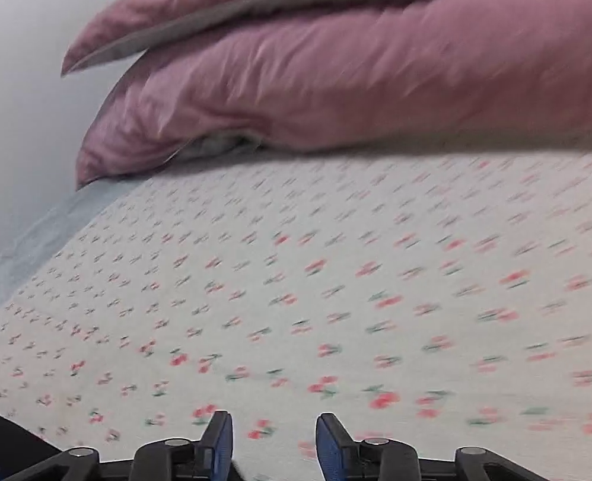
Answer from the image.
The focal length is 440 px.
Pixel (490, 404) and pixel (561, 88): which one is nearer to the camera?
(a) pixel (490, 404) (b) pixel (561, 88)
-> a
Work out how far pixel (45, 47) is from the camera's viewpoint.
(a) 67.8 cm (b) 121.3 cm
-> b
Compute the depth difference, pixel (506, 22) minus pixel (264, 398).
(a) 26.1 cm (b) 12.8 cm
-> b
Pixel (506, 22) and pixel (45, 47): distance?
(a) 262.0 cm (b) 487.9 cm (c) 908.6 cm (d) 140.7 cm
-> d
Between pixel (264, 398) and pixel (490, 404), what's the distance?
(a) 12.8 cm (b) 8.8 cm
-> a
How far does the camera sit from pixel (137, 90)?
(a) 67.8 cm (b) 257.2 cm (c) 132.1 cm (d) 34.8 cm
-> a
